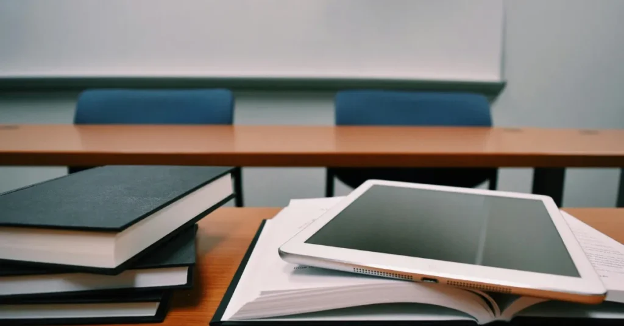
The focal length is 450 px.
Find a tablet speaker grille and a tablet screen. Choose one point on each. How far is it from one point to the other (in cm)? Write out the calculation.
Tablet speaker grille: pixel (479, 286), depth ≈ 23.8 cm
Tablet screen: pixel (450, 229), depth ≈ 30.6 cm
Difference in the image plane ≈ 2.1 cm
Depth difference = 30.6 - 23.8 = 6.8 cm
Distance = √(difference in the image plane² + depth difference²) = √(2.1² + 6.8²) = 7.1 cm
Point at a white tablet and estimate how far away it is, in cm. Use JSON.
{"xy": [451, 240], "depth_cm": 28.6}
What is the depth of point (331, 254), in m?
0.263
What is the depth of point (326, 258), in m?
0.259
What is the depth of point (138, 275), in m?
0.274
